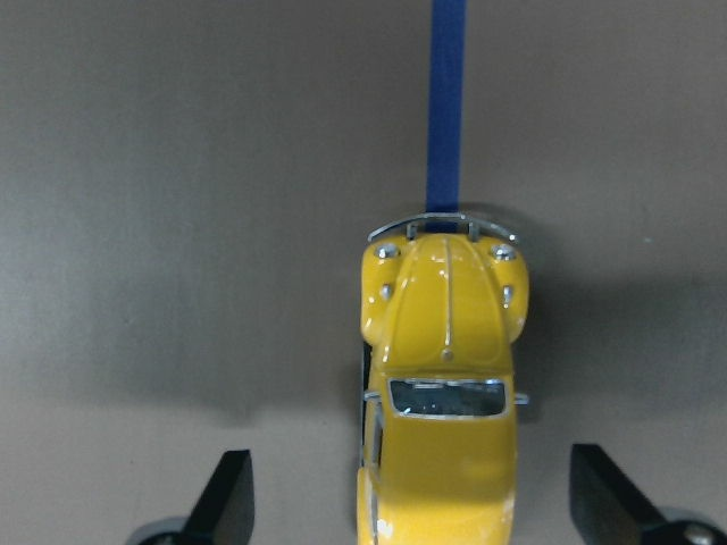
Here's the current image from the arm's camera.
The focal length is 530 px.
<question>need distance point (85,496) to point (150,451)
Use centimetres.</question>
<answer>roughly 2.9 centimetres</answer>
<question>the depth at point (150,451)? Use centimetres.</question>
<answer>roughly 17.8 centimetres</answer>
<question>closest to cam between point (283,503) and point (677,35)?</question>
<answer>point (677,35)</answer>
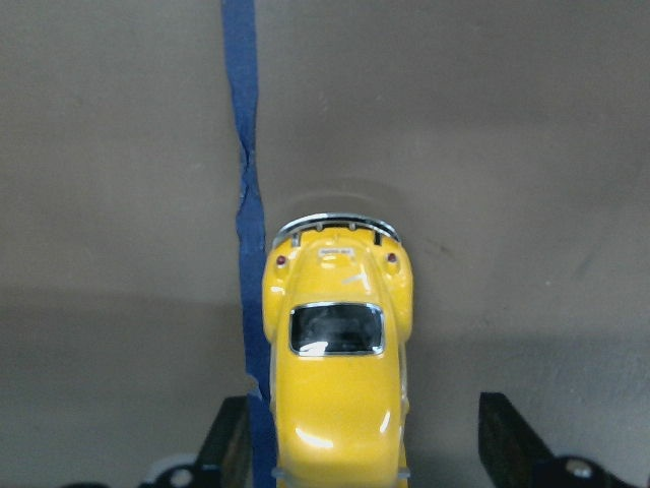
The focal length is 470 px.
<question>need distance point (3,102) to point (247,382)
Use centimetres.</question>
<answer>roughly 12.8 centimetres</answer>
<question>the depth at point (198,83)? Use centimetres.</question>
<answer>roughly 14.9 centimetres</answer>
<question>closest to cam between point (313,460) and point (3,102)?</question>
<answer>point (313,460)</answer>
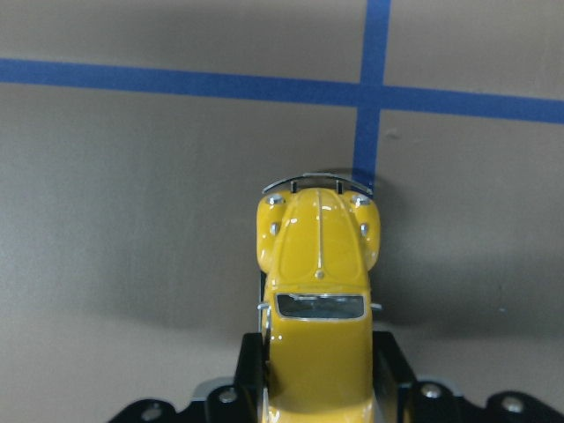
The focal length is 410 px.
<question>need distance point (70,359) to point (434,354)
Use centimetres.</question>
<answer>roughly 16.2 centimetres</answer>
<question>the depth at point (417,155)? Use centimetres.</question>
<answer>roughly 17.7 centimetres</answer>
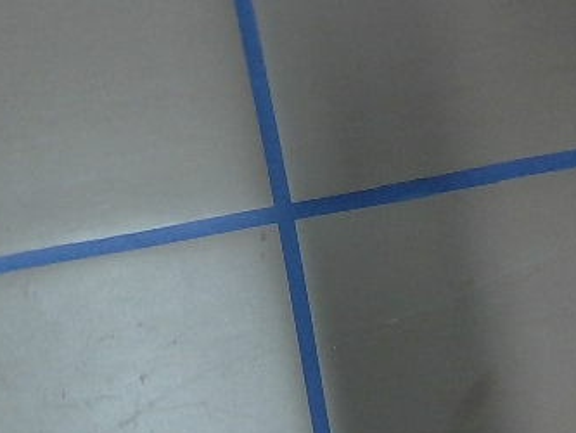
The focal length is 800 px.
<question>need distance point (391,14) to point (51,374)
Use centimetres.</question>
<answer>roughly 28.9 centimetres</answer>
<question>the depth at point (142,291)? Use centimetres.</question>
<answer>roughly 46.8 centimetres</answer>
